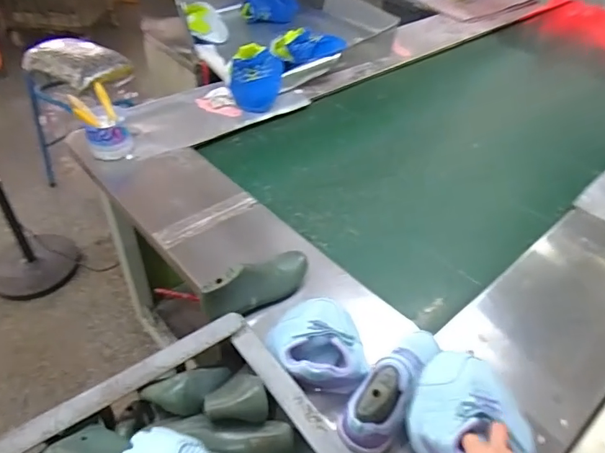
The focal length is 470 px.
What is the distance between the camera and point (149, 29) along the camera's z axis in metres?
1.80

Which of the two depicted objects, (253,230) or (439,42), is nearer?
(253,230)

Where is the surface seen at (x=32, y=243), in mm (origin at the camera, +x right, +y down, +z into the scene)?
(-971, 61, 1655)

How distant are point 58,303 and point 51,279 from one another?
9.1 centimetres

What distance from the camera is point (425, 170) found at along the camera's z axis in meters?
1.31

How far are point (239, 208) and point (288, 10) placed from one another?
123.1 centimetres

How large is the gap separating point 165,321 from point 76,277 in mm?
433

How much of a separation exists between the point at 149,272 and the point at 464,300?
3.391ft

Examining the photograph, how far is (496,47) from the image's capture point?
2.28 metres

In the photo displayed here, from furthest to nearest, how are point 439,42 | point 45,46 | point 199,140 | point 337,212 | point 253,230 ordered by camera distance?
point 439,42 > point 45,46 > point 199,140 > point 337,212 > point 253,230

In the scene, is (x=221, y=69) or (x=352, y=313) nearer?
(x=352, y=313)

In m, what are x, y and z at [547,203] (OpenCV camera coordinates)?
(0.610, -0.057, 1.173)

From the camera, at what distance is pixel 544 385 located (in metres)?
0.77

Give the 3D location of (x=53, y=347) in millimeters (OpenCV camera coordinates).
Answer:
(-829, 404, 1534)

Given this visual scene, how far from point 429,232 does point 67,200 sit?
1.80 m

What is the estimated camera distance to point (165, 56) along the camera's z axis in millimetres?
1687

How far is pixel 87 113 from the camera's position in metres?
1.09

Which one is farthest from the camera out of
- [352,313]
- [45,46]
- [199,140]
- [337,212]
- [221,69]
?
[45,46]

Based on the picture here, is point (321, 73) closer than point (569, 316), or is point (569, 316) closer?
point (569, 316)

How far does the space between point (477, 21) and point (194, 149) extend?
1.43m

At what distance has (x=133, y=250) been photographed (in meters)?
1.37

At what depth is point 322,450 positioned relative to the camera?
60.9cm

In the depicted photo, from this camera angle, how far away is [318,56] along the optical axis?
150.4 centimetres
